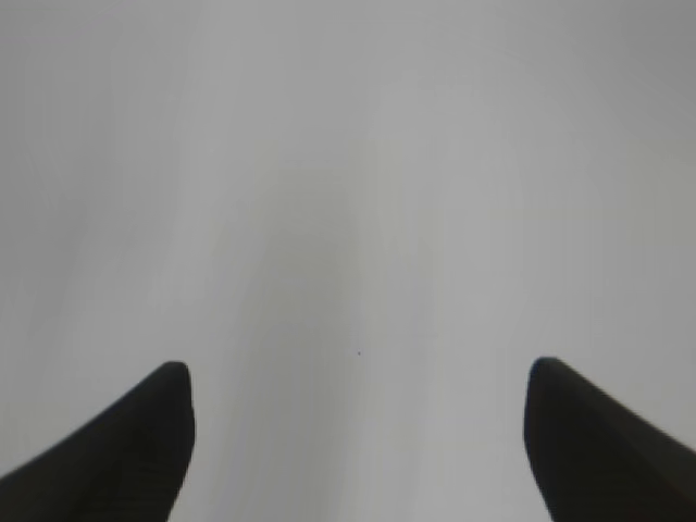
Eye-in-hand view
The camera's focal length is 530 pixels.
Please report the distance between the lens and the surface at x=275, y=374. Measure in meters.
Approximately 0.310 m.

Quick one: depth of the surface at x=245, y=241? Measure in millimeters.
I'd estimate 327 mm.

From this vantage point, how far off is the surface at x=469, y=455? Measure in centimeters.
About 29.7 cm.

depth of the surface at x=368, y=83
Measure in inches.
About 13.6 in.

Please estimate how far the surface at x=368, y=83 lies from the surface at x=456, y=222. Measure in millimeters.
About 107 mm, straight-line.

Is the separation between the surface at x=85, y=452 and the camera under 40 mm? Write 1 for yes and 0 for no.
0

